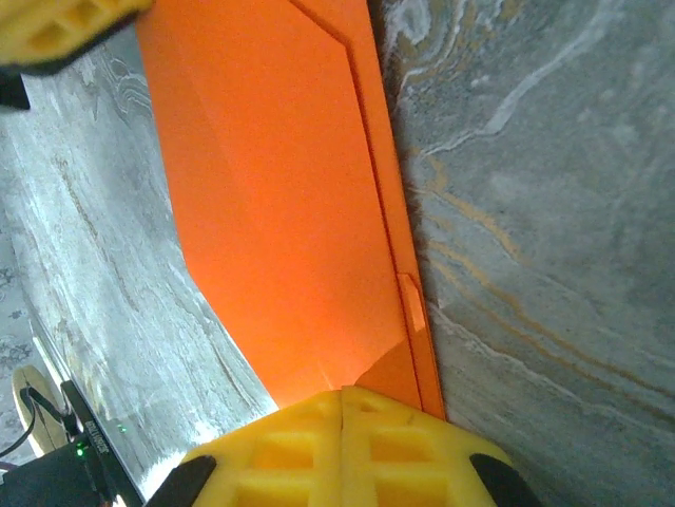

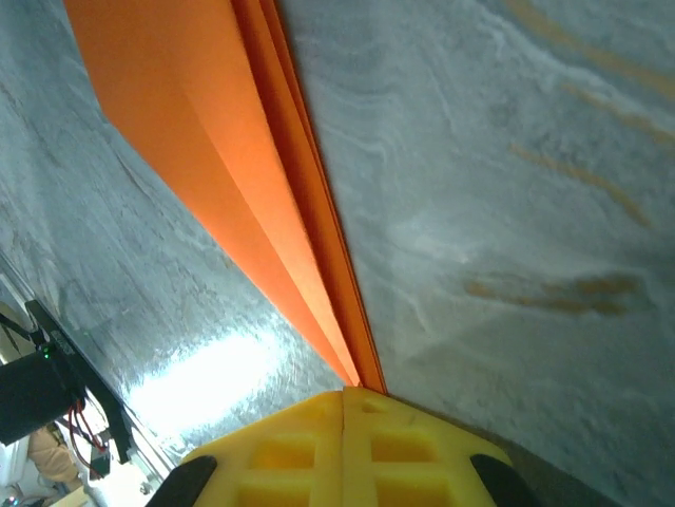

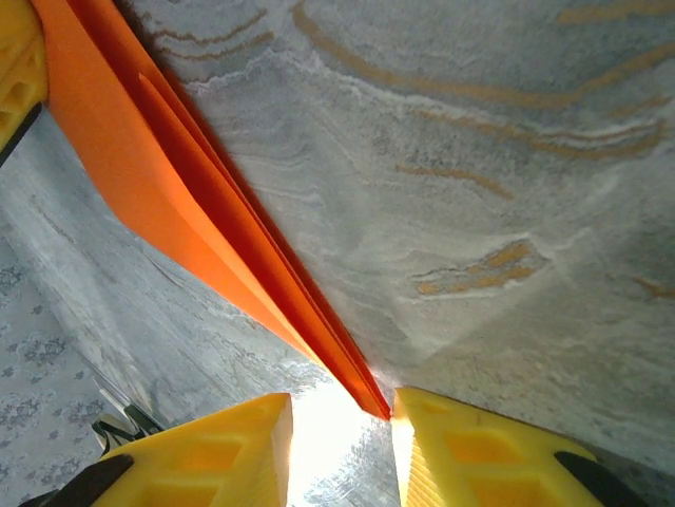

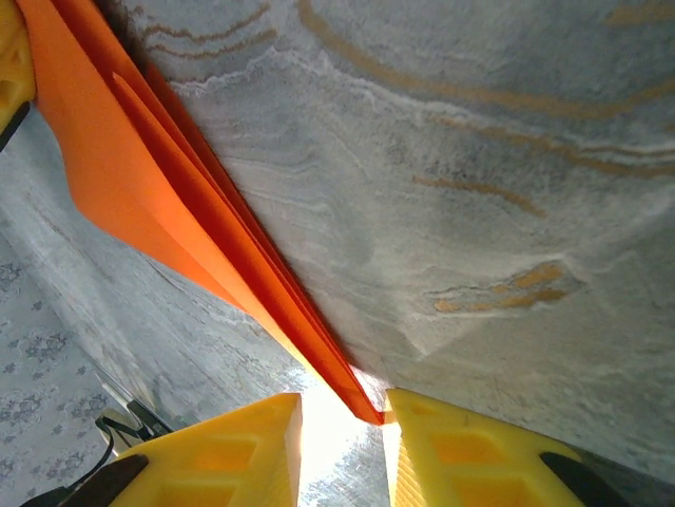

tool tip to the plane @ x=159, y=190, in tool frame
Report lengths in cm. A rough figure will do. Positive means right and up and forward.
[-5, +4, +4]

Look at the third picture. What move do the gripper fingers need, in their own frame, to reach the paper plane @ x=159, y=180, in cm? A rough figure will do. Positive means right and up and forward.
[-5, +4, +5]

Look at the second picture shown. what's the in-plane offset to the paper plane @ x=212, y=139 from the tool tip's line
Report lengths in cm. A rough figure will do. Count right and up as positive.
[-3, +5]

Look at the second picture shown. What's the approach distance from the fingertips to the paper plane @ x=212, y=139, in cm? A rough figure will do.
3

